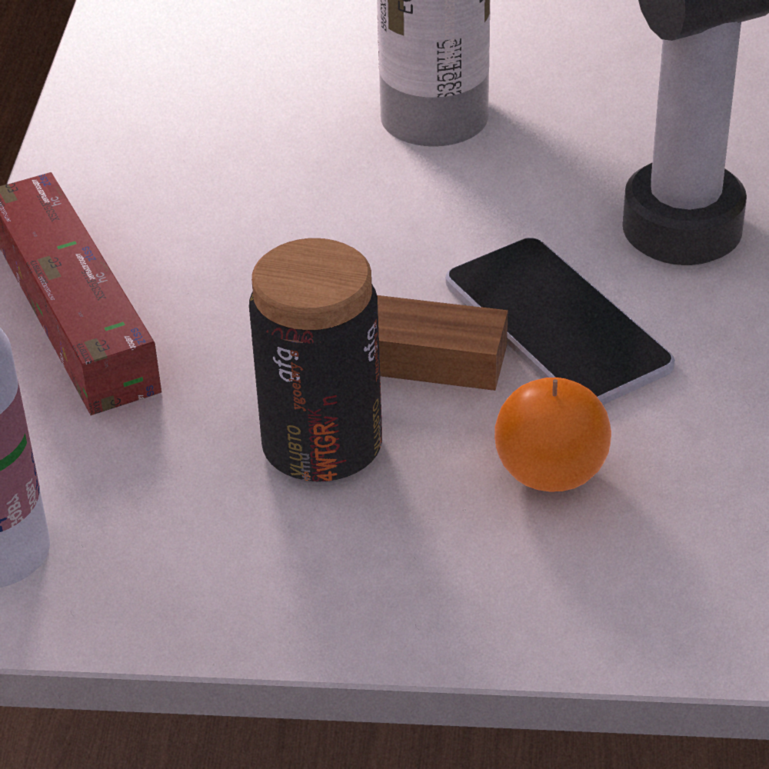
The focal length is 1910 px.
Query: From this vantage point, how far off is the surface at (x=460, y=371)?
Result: 1122 mm
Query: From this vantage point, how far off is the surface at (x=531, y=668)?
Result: 968 mm
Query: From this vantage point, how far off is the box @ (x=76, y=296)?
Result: 1138 mm
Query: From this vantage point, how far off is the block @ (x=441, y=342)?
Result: 1117 mm
